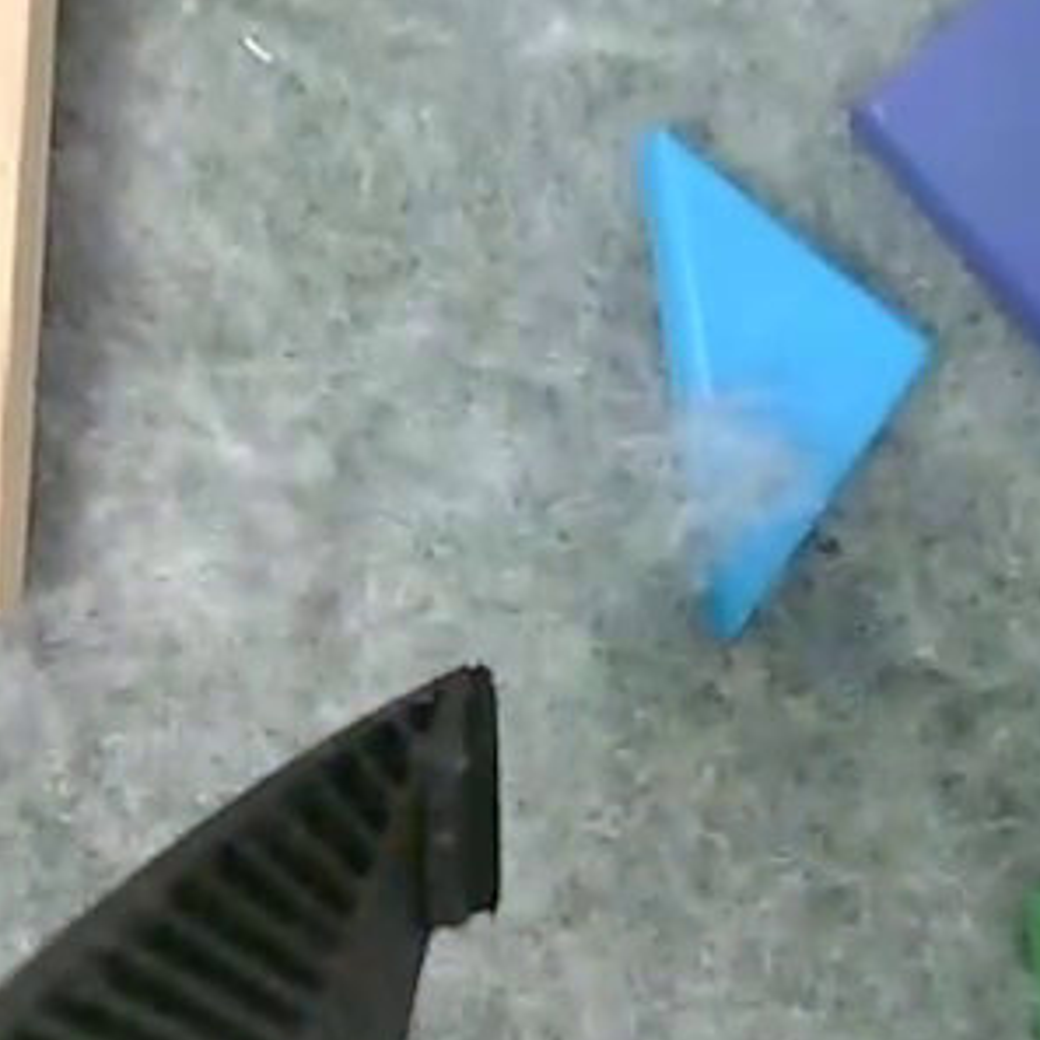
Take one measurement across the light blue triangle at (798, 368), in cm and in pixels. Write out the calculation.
Real size: about 2.5 cm
Endpoints: (669, 386), (933, 350)
Apparent size = sqrt((933 - 669)^2 + (386 - 350)^2) = 266 px
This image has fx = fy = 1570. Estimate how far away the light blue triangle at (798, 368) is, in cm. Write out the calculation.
Distance from the camera = focal length * real size / apparent size = 1570 * 2.5 / 266 = 14.8 cm
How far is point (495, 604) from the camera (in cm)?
15.4
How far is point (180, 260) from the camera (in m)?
0.151
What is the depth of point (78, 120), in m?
0.150
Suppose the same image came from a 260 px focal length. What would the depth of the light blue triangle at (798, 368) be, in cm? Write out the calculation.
Distance from the camera = focal length * real size / apparent size = 260 * 2.5 / 266 = 2.4 cm
